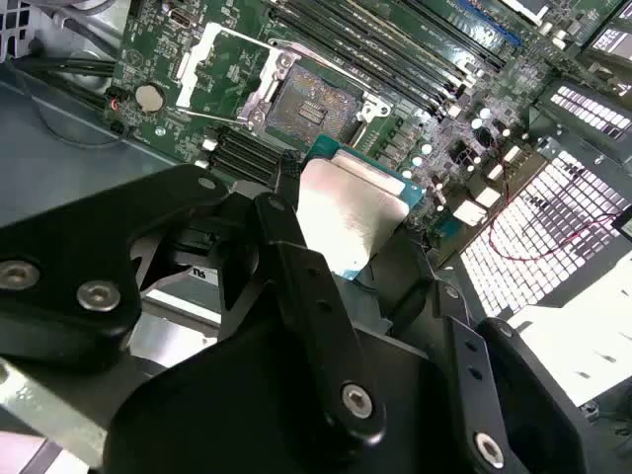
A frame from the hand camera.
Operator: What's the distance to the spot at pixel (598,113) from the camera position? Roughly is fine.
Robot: Looks like 24 cm.
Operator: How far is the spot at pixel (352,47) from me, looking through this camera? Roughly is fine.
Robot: About 27 cm.
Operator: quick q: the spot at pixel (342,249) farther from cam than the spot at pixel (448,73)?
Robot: no
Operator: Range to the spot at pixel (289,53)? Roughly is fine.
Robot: I'd estimate 27 cm.
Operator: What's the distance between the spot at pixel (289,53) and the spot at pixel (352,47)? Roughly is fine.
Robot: Somewhere around 4 cm.
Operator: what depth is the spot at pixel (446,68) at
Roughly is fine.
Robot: The depth is 28 cm.
